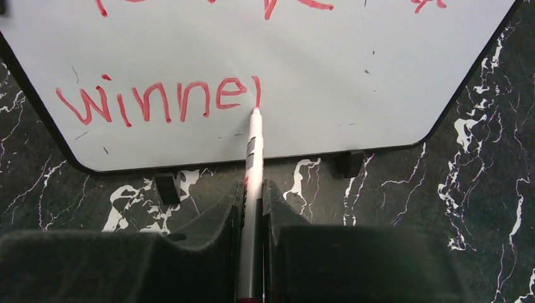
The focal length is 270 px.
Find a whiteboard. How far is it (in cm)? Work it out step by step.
Location: (353, 66)
Endpoints: (33, 85), (458, 85)
Size in the image = 458 − 33 = 425 px
Real size ≈ 28.3 cm
Depth = focal length × real size ÷ size in the image = 270 × 28.3 ÷ 425 = 18.0 cm
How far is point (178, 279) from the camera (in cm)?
4.8
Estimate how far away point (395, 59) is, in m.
0.18
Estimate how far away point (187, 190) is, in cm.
23.7
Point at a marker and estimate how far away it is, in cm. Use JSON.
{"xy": [250, 290], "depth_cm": 9.0}
